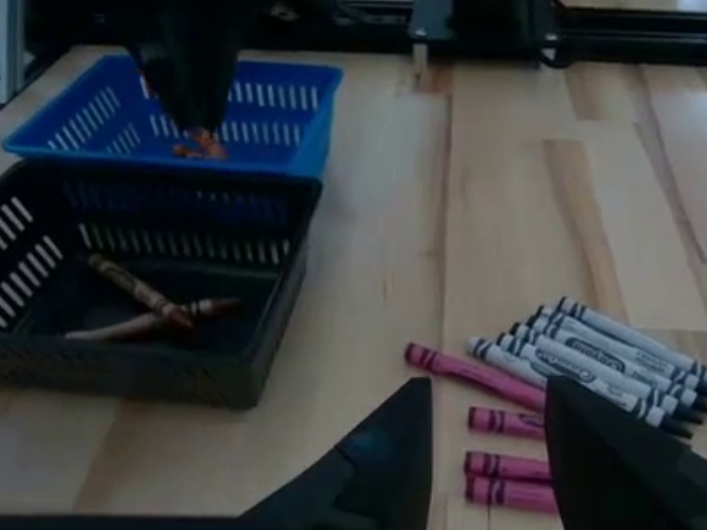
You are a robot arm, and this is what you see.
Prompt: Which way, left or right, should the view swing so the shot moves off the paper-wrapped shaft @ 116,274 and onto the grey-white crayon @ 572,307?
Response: right

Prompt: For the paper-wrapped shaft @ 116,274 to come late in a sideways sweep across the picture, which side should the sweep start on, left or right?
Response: right

